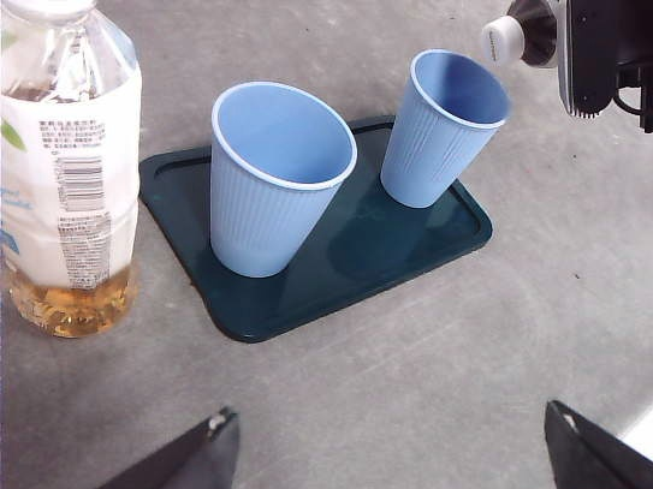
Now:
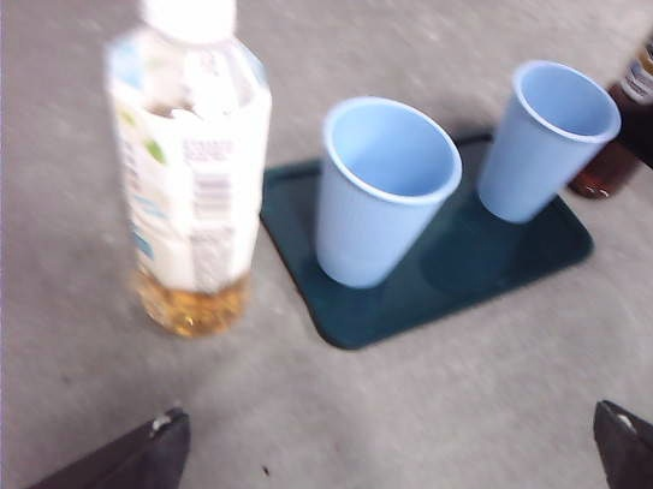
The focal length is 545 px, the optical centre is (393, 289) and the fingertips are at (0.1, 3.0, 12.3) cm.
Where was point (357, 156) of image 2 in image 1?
[248, 142]
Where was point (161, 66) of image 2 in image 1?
[19, 45]
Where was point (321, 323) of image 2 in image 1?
[218, 316]
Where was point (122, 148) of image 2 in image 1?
out of view
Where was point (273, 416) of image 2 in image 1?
[168, 415]
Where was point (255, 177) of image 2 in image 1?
[131, 162]
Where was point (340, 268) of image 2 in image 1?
[237, 258]
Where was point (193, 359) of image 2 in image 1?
[74, 361]
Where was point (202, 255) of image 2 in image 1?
[74, 247]
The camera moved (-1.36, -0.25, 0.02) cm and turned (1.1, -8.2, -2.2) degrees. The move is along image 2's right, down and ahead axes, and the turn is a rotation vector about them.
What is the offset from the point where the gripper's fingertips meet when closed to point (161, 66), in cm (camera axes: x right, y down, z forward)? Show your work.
Match in image 1: (19, 45)
Lens distortion: too large to triangulate
Depth ≈ 20.4 cm
Right of the camera = (x - centre x) * depth / focal length = (161 - 393) * 20.4 / 545 = -8.7 cm
Down from the camera = (y - centre y) * depth / focal length = (66 - 289) * 20.4 / 545 = -8.3 cm
From the fingertips = (right, down, depth) - fingertips = (-8.7, -8.3, 20.4) - (0.1, 3.0, 12.3) = (-8.8, -11.3, 8.1) cm
Between the fingers? no
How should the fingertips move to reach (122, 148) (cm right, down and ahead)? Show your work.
Match in image 1: out of view, so can't triangulate
Depth ≈ 23.2 cm
Right of the camera = (x - centre x) * depth / focal length = (122 - 393) * 23.2 / 545 = -11.5 cm
Down from the camera = (y - centre y) * depth / focal length = (148 - 289) * 23.2 / 545 = -6.0 cm
From the fingertips = (right, down, depth) - fingertips = (-11.5, -6.0, 23.2) - (0.1, 3.0, 12.3) = (-11.6, -9.0, 10.9) cm
Between the fingers? no
